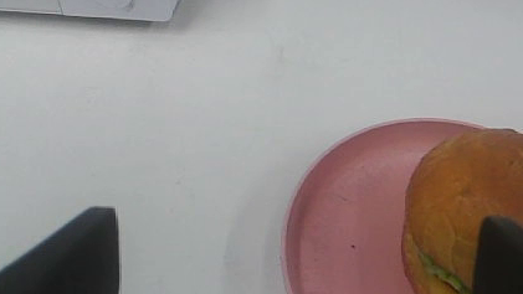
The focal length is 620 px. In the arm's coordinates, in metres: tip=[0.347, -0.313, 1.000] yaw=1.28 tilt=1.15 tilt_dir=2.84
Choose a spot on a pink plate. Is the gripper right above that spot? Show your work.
Pink plate: pixel (342, 253)
Spot straight below the gripper: below the picture
Error right in the picture ≈ 0.037 m
Error up in the picture ≈ 0.138 m
Picture right, in the arm's axes = (cos(yaw), sin(yaw)) = (cos(1.28), sin(1.28)) = (0.287, 0.958)
Picture up, in the arm's axes = (-sin(yaw), cos(yaw)) = (-0.958, 0.287)
Move = error right × picture right + error up × picture up = 0.037 × (0.287, 0.958) + 0.138 × (-0.958, 0.287) = (-0.122, 0.075) m
Goal = tip + move = (0.347, -0.313) + (-0.122, 0.075) = (0.225, -0.238) m
Distance to move = √((-0.122)² + 0.075²) = 0.143 m
Lined up (within 0.02 m)? 0.143 ≥ 0.02, so no
